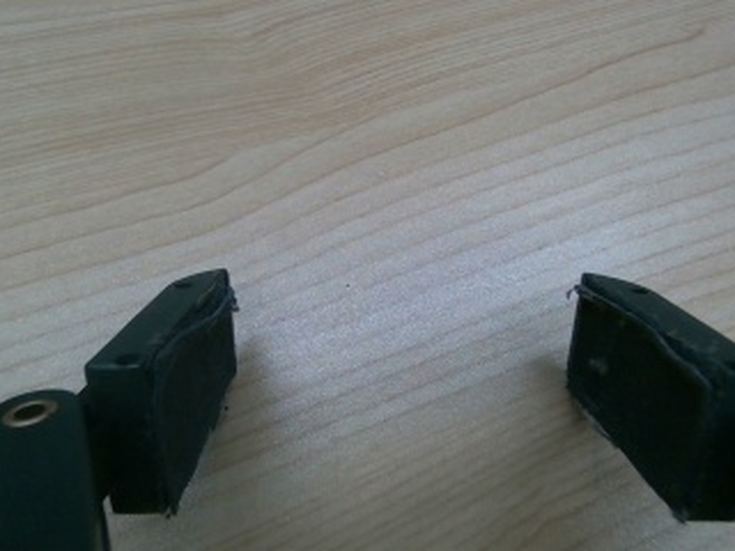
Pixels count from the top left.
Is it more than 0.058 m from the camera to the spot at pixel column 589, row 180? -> yes
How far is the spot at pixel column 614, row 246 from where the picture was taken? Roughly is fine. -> about 0.13 m
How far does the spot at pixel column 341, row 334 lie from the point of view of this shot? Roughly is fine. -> about 0.12 m
